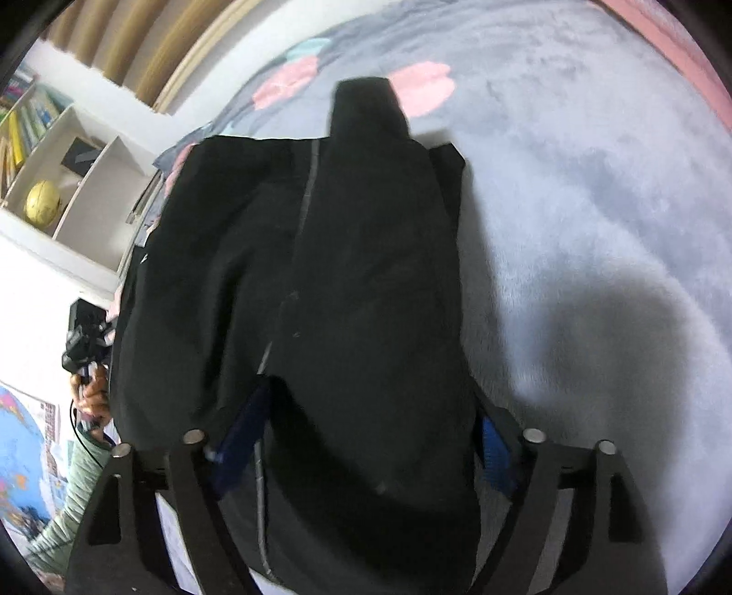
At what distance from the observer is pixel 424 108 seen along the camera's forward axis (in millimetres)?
201

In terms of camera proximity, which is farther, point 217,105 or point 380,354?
point 217,105

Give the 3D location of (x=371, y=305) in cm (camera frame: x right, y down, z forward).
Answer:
(0.2, 0.0, 9.8)

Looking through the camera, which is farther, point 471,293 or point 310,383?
point 471,293

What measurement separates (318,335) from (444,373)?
4.6 cm

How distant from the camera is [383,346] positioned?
0.299ft

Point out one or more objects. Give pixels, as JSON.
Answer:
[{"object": "shelf", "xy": [28, 119]}]

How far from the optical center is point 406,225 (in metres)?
0.113

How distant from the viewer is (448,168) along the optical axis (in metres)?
0.156

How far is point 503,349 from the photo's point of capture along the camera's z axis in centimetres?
11.3

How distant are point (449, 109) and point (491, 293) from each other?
0.551 ft

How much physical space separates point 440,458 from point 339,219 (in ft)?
0.323

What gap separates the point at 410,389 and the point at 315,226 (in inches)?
3.09

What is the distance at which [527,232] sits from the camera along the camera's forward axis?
125mm

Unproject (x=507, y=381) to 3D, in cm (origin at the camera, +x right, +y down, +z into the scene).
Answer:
(6.1, 3.2, 10.7)

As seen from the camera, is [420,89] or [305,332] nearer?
[305,332]

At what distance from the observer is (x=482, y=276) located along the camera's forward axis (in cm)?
13.1

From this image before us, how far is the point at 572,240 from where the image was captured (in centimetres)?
10.9
